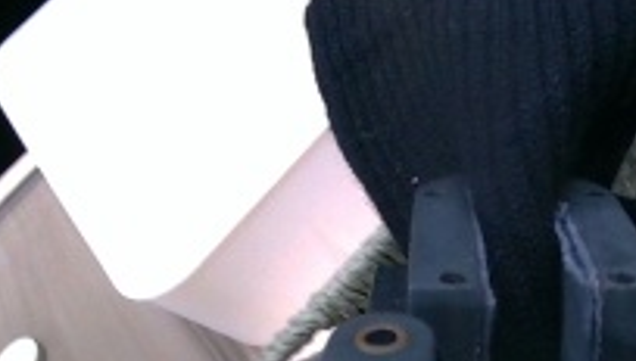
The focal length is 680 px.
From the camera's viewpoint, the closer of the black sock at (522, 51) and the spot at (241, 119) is the black sock at (522, 51).
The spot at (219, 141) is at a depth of 37 centimeters.
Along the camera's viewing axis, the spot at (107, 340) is 39 centimeters out.
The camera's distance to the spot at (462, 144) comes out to 11 centimeters.
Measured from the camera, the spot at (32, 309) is 44 centimeters away.
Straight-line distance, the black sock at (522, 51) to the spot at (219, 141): 29 centimeters.
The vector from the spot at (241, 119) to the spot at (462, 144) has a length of 28 centimeters.
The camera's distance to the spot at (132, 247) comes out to 30 centimeters.
